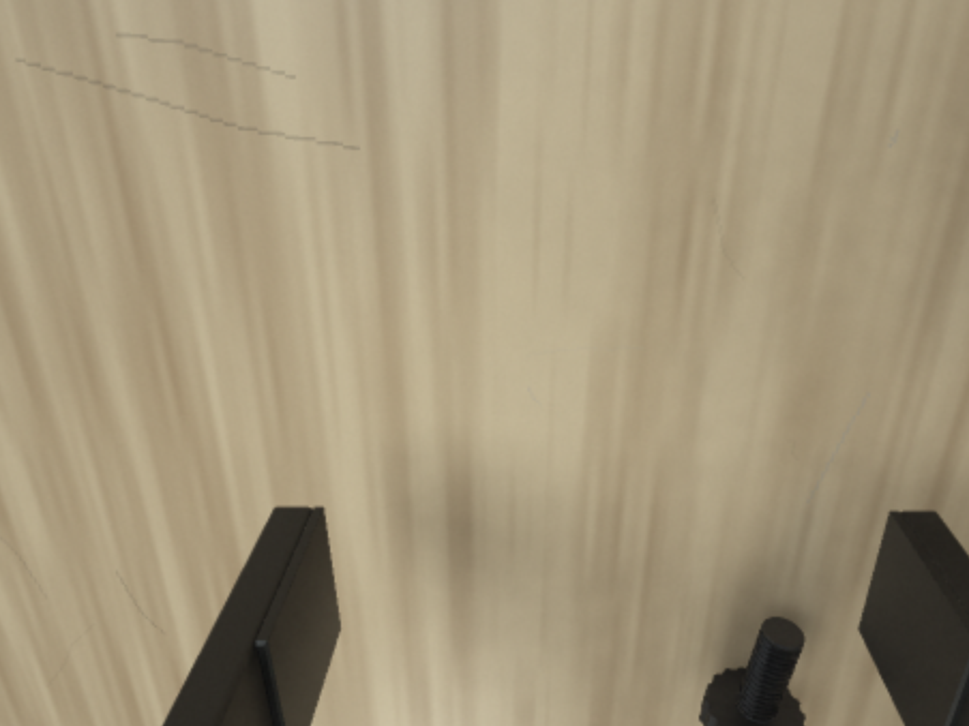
1. Say the move that gets the fingers lined up with the bolt at (755, 703). Give it in inches. Use signs: + is left and up.
(-1.2, -1.6)
2. What depth would a depth sensor at the camera report for the bolt at (755, 703)? Give it in inches.
5.6
3. what sideways move puts the gripper in line with point (146, 677)? Give it in inches. Count left as positive.
3.7
4. Report fingertip-to-point (940, 46) range. Give it in inches.
3.4
5. What's the camera's distance to point (146, 677)? Give it in inches.
6.5
6. Looking through the gripper camera, what's the vertical distance between the gripper's aim line and point (146, 677)? Give it in inches. Positive means up.
-2.2
